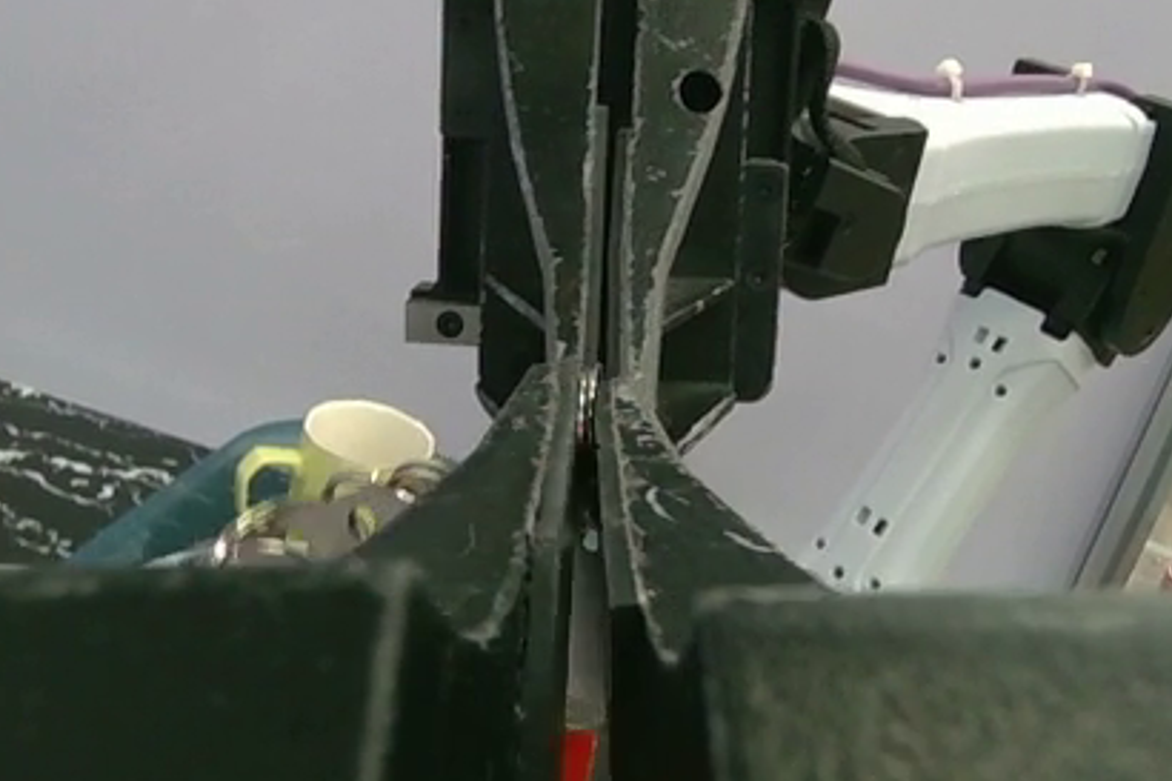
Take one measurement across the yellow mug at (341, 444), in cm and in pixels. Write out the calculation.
Actual size ~ 11.8 cm
Edges: (234, 480), (416, 420)
Size in the image = sqrt((416 - 234)**2 + (480 - 420)**2) = 192 px
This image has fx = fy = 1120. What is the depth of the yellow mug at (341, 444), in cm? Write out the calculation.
Depth = focal length * actual size / size in the image = 1120 * 11.8 / 192 = 68.8 cm
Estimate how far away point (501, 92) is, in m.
0.209
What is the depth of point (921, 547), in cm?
52.7
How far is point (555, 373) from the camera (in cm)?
13.7
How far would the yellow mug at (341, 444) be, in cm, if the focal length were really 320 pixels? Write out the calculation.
Depth = focal length * actual size / size in the image = 320 * 11.8 / 192 = 19.7 cm
